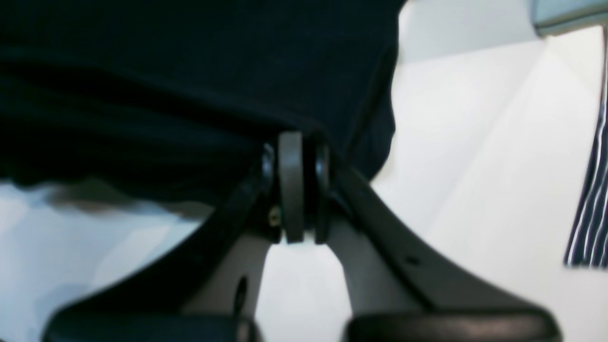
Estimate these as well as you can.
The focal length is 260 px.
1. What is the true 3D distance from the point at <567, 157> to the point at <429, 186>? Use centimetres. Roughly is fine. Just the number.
17
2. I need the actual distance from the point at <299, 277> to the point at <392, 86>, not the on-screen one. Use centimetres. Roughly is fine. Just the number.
18
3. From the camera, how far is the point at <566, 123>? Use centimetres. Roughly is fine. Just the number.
27
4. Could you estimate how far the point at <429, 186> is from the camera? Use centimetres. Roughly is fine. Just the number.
23
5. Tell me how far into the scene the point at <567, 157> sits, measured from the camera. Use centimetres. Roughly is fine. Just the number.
27
